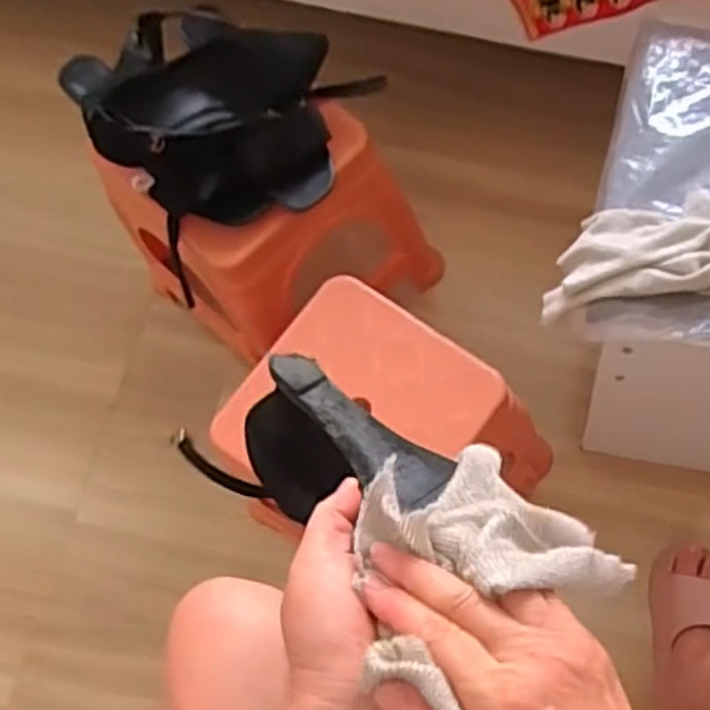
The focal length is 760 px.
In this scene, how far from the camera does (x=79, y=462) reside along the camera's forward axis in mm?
1142

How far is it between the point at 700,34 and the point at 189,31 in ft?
1.651

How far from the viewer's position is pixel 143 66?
885 mm

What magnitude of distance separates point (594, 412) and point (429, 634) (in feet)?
2.449

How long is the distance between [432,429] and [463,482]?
415 mm

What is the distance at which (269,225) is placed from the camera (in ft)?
2.861

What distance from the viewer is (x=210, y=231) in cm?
88.3

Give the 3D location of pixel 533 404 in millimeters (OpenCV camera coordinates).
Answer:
(274, 75, 1154)

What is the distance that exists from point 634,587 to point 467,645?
71.7 centimetres

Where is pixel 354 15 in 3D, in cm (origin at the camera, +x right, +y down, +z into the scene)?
(2.2, -42.8, 118.1)

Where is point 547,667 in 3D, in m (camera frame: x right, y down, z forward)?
(0.069, 0.114, 0.259)

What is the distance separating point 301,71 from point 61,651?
29.90 inches

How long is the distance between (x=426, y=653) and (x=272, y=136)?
2.214ft

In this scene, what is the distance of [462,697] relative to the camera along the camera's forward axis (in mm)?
253

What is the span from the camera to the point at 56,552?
108.5cm

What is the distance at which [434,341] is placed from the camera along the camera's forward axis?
78.7 cm

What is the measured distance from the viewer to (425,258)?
110.4cm

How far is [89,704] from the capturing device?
1041mm
